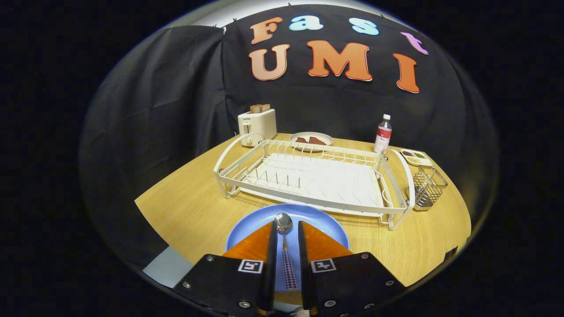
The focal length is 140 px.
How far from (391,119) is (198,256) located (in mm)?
956

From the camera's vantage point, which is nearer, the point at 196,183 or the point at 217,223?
the point at 217,223

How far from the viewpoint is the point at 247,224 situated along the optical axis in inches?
8.30

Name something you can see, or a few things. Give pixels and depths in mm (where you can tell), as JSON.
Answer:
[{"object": "wire basket", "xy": [427, 187]}, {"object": "blue plate", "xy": [321, 222], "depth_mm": 217}, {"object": "white dish rack", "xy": [308, 176], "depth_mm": 391}]

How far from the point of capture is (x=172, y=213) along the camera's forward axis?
23.5 cm

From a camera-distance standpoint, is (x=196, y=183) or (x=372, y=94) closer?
(x=196, y=183)

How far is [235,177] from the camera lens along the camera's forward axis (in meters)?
0.382

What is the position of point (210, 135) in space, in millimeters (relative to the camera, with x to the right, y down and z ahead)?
(-486, -214, 824)

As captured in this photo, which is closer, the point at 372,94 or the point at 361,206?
the point at 361,206

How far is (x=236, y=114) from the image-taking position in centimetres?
89.6

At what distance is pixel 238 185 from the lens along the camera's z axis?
0.269 m

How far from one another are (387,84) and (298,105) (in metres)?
0.541

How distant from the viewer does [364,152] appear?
1.238 feet

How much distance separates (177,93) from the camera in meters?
0.550

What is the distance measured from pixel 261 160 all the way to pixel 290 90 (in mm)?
547

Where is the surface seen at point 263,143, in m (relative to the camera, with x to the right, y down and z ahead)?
(-0.071, -0.074, 0.446)

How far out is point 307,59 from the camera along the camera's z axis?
58.3 cm

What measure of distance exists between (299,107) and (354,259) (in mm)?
831
